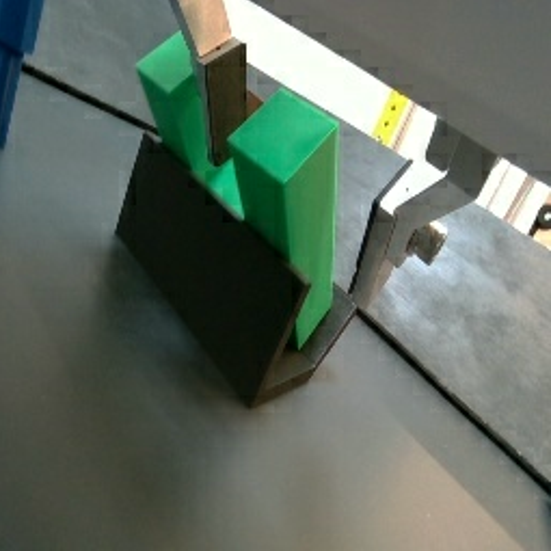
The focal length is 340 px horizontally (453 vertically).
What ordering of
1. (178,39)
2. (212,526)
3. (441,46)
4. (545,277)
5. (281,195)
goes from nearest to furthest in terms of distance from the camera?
(441,46)
(212,526)
(281,195)
(178,39)
(545,277)

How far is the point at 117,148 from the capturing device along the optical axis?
13.31 inches

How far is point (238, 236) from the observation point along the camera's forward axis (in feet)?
0.491

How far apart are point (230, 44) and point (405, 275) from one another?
11.55 inches

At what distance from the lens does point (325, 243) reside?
15.7cm

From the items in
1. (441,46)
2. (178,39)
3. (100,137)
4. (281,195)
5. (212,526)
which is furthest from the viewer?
(100,137)

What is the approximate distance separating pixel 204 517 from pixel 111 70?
0.474 metres

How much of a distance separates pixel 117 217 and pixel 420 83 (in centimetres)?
19.9

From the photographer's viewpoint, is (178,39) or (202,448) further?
(178,39)

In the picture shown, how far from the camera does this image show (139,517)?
0.086 m

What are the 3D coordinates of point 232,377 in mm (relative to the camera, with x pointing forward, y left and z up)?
(151, 19, -34)

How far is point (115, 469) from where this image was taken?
0.092m

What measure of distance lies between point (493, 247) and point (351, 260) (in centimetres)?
16.2

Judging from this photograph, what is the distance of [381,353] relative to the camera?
0.310m

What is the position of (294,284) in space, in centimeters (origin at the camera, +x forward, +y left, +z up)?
(13.5, -0.8, -0.3)

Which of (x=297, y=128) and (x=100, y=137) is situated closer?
(x=297, y=128)

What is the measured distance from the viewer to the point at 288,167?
118 millimetres

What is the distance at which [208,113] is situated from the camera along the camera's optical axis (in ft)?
0.477

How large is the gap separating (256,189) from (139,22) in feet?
1.575

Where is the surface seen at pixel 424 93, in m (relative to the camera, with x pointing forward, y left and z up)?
(0.066, -0.029, 0.027)

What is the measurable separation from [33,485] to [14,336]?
0.044m

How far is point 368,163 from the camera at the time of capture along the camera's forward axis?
46.2 centimetres
